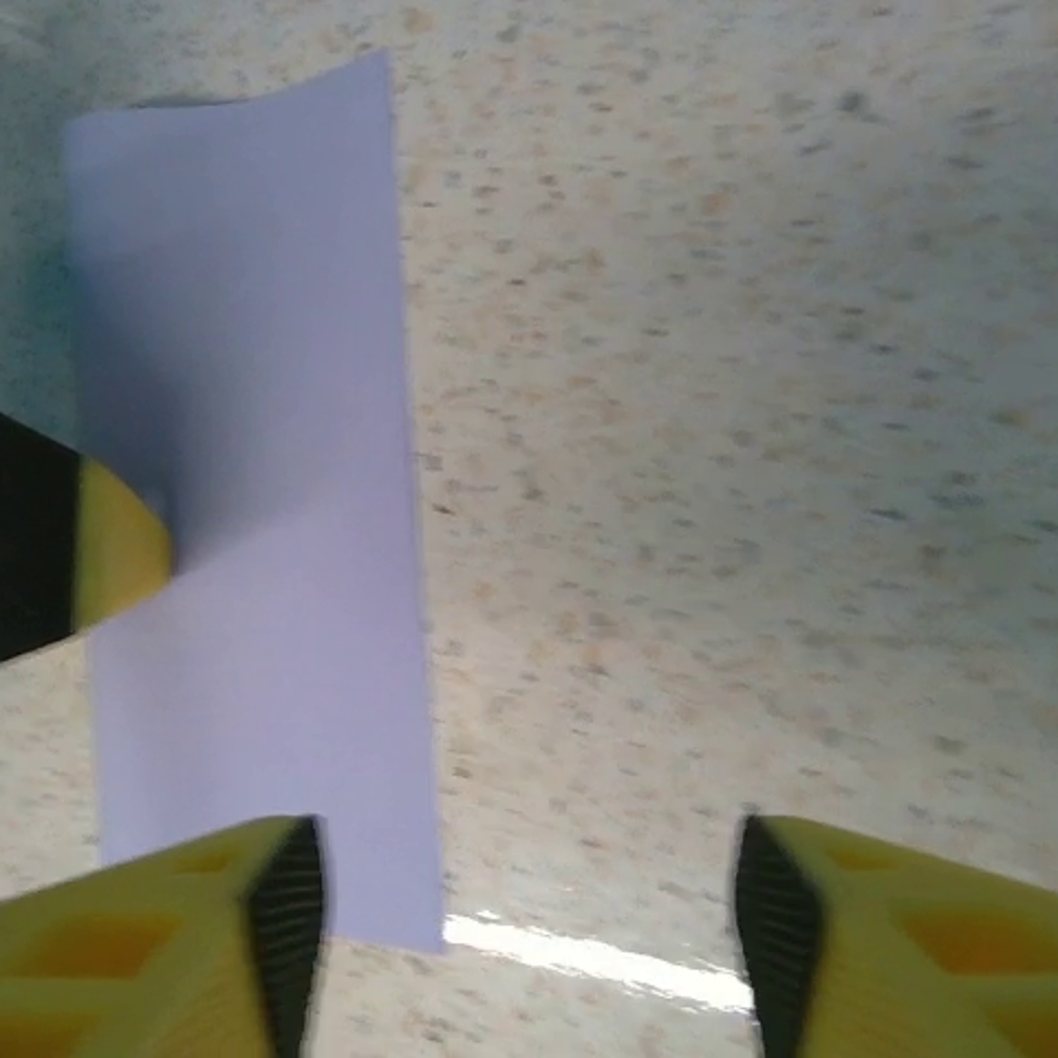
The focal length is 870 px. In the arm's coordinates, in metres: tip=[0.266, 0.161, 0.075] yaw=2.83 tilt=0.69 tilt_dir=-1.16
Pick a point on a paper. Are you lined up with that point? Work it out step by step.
Paper: pixel (261, 640)
Going straight down, the gripper lands at: (714, 743)
Error right in the picture ≈ -0.109 m
Error up in the picture ≈ 0.015 m
Picture right, in the arm's axes = (cos(yaw), sin(yaw)) = (cos(2.83), sin(2.83)) = (-0.952, 0.307)
Picture up, in the arm's axes = (-sin(yaw), cos(yaw)) = (-0.307, -0.952)
Move = error right * picture right + error up * picture up = -0.109 * (-0.952, 0.307) + 0.015 * (-0.307, -0.952) = (0.099, -0.048) m
Goal = tip + move = (0.266, 0.161) + (0.099, -0.048) = (0.365, 0.113) m
Length of the move = sqrt(0.099^2 + (-0.048)^2) = 0.110 m
Lined up (within 0.02 m)? 0.110 >= 0.02, so no
